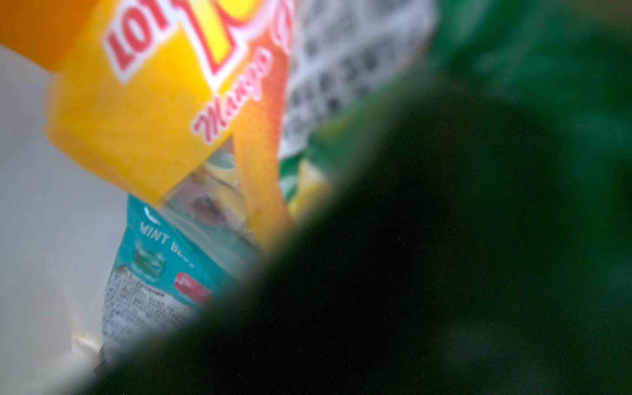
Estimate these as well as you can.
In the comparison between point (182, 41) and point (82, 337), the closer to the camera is point (182, 41).
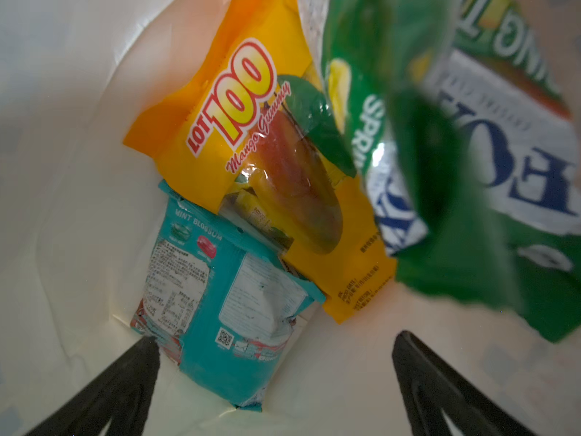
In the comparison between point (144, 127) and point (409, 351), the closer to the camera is point (409, 351).
